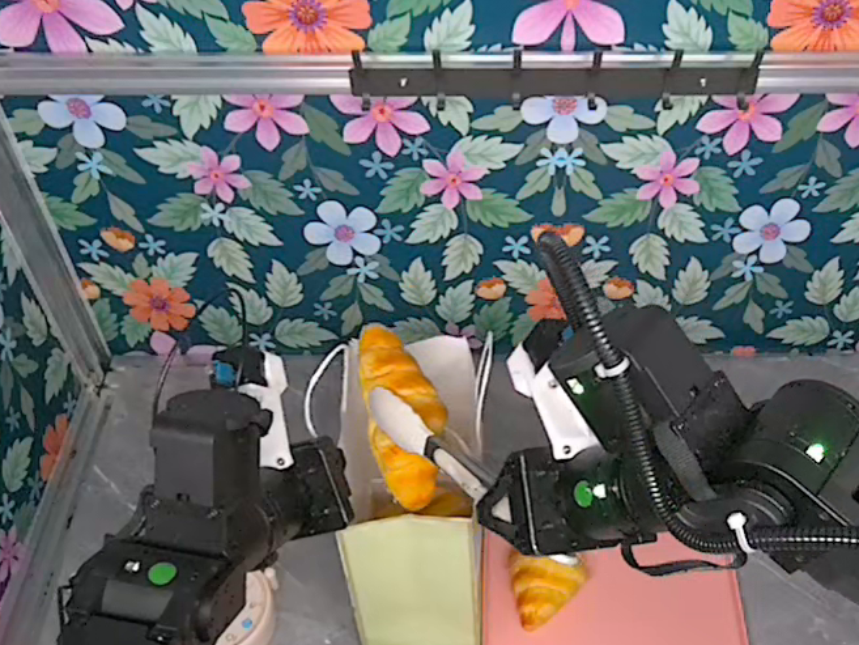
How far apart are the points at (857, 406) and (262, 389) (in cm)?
41.9
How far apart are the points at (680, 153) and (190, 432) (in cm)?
68.8
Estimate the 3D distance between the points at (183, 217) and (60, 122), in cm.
15.7
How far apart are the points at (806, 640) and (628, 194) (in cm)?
52.6
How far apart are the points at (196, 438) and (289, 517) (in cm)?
12.5
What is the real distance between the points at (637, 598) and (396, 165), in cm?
53.5
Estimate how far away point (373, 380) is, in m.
0.77
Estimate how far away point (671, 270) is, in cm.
116.8
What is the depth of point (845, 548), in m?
0.45
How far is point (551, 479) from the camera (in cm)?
58.3
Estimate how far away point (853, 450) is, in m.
0.45
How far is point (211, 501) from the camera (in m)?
0.58
